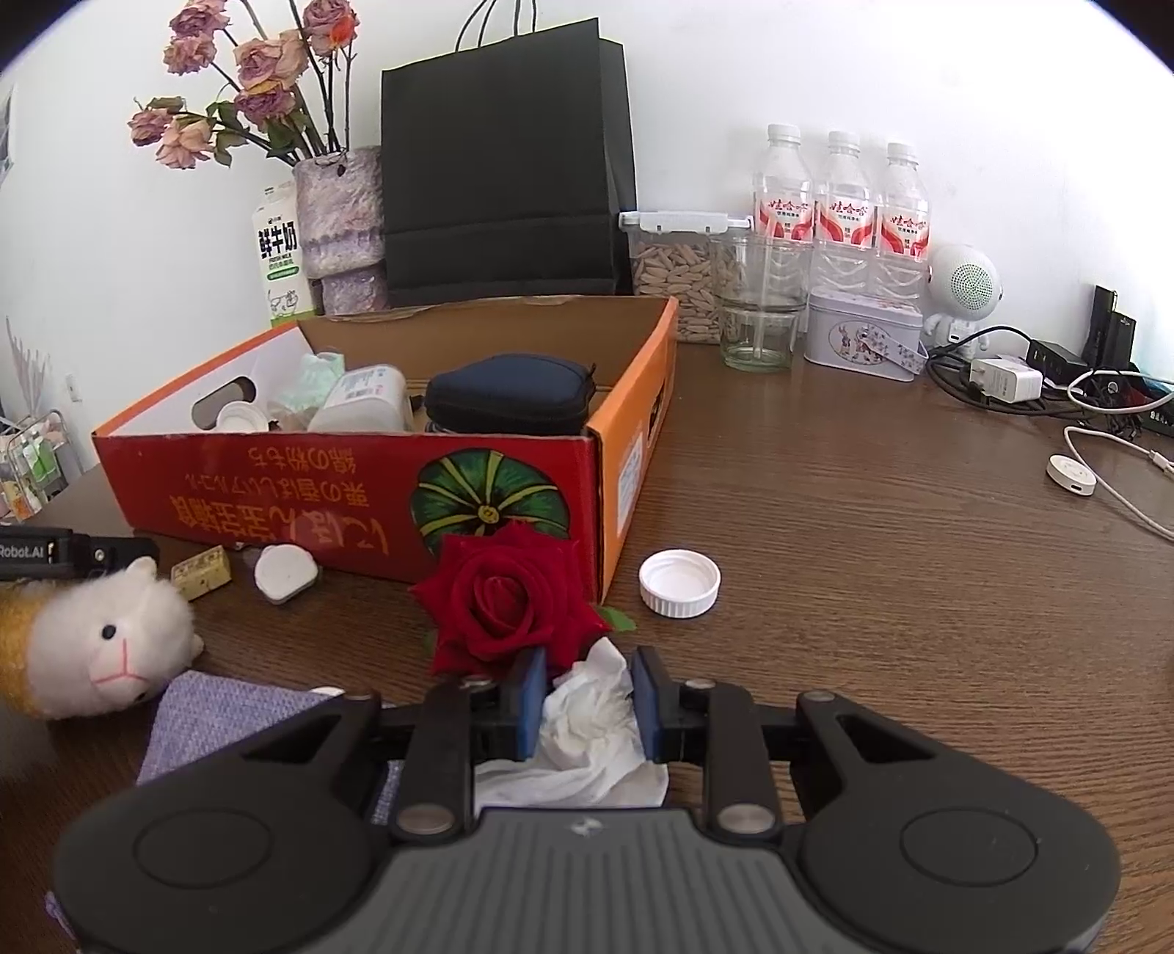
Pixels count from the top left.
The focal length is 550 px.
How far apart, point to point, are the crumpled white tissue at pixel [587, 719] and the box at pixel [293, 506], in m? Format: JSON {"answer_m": 0.161}
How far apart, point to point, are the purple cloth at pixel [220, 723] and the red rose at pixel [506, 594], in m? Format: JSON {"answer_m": 0.107}
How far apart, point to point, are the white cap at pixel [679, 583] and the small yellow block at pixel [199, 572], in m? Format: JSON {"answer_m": 0.221}
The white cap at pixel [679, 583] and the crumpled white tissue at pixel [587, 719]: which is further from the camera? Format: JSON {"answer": "white cap"}
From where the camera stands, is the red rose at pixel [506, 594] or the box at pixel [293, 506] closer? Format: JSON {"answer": "red rose"}
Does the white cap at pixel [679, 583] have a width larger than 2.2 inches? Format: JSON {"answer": false}
